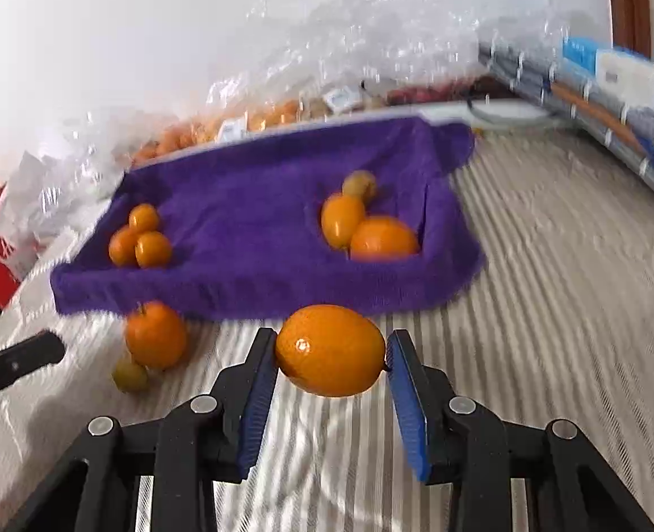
more distant of the purple towel located at (263, 216) / the oval orange fruit located at (330, 349)	the purple towel
range to the spot at (494, 182)	26.6 cm
closer: the loose orange located at (156, 335) or the spot at (59, 190)	the loose orange located at (156, 335)
the spot at (425, 396) or the small yellow-green fruit located at (131, 375) farther away	the small yellow-green fruit located at (131, 375)
